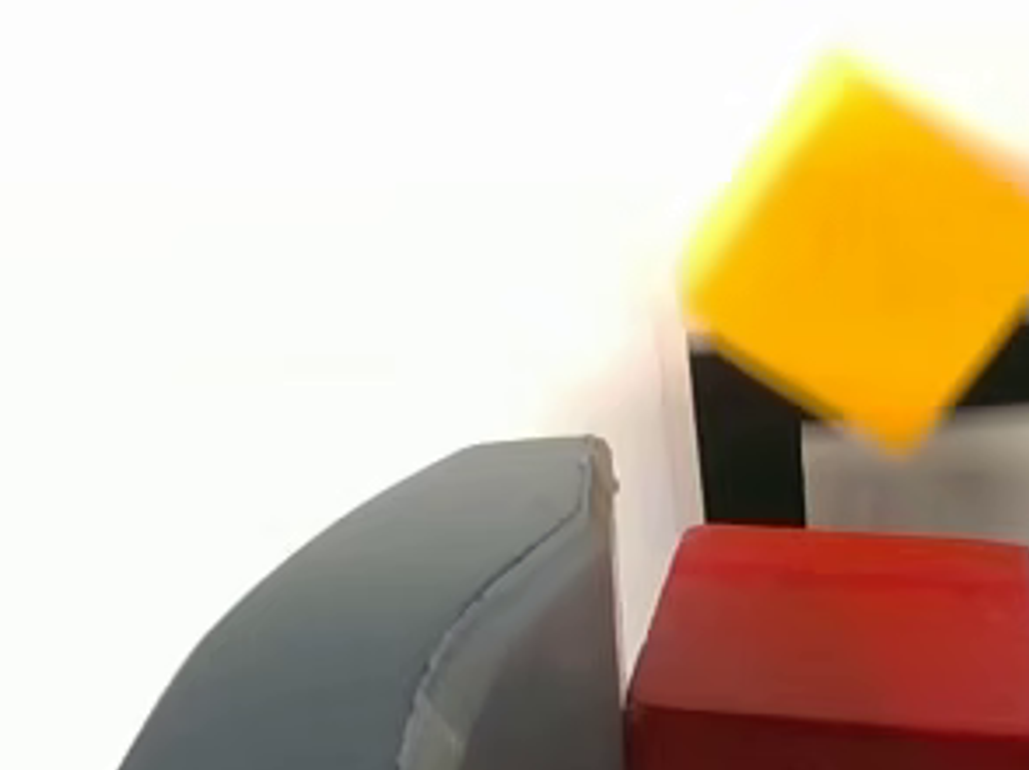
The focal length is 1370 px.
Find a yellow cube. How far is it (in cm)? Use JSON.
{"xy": [873, 257], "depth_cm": 18.6}
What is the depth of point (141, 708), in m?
0.274
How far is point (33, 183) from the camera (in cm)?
23.1
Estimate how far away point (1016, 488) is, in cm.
24.0
